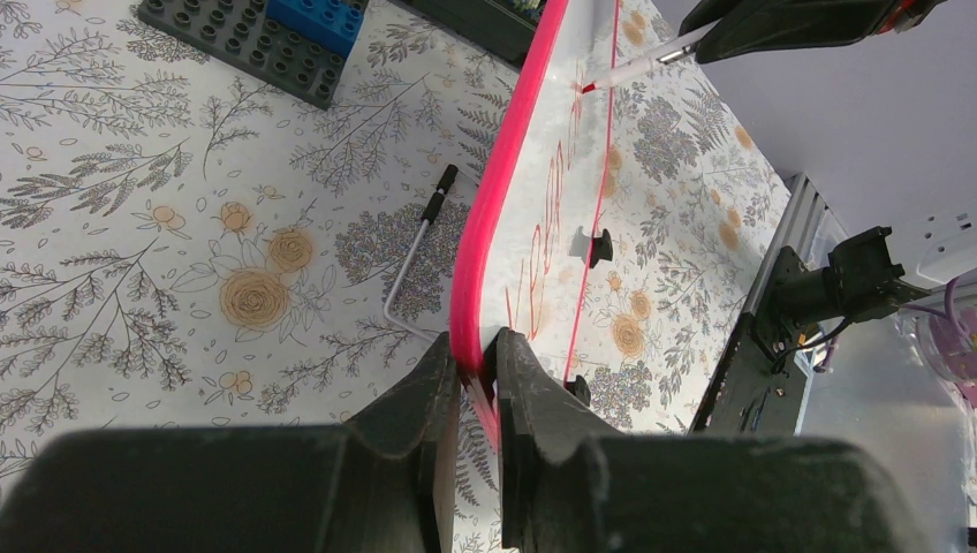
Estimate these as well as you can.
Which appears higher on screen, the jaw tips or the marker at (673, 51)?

The marker at (673, 51).

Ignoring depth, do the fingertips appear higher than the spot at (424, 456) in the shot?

Yes.

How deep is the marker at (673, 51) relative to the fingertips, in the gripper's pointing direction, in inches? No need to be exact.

About 6 in.

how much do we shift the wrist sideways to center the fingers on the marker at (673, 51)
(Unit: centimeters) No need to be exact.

Right: 9 cm.

